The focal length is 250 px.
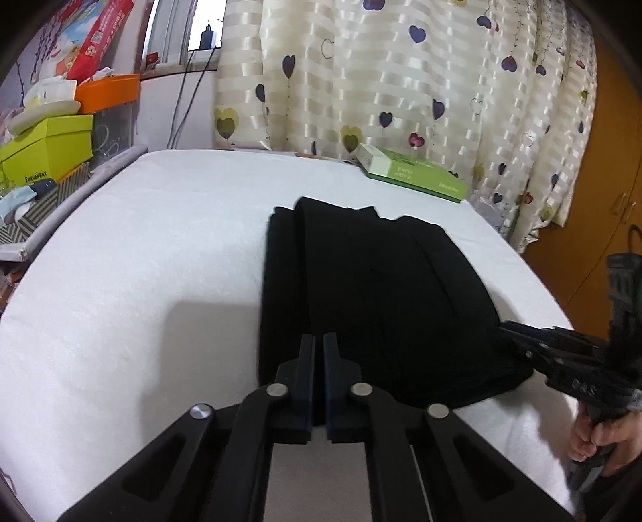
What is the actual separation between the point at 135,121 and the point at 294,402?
77.6 centimetres

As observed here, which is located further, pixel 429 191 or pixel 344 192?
pixel 429 191

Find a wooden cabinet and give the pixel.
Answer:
(614, 192)

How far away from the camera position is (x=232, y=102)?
0.396 m

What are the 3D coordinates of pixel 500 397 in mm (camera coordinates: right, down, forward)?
(154, 101, 144)

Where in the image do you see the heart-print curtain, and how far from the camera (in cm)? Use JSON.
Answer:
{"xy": [401, 80], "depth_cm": 43.2}

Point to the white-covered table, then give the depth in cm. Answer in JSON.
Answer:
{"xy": [140, 281], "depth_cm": 16.4}

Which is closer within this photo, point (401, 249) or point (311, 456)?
point (311, 456)

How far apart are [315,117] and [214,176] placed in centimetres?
30.1

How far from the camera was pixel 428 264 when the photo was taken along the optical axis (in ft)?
0.736

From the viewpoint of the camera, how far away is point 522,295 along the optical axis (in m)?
0.263

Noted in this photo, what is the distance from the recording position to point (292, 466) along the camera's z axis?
0.100 m

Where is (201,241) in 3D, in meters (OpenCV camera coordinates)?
(-0.109, -0.032, 0.213)

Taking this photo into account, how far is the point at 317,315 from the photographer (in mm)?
158

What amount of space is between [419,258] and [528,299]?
0.215 m

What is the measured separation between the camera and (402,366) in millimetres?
142

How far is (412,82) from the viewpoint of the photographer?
434 mm

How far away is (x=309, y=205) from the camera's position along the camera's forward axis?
9.99 inches

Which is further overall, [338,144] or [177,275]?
[338,144]

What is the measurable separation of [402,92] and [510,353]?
0.603m
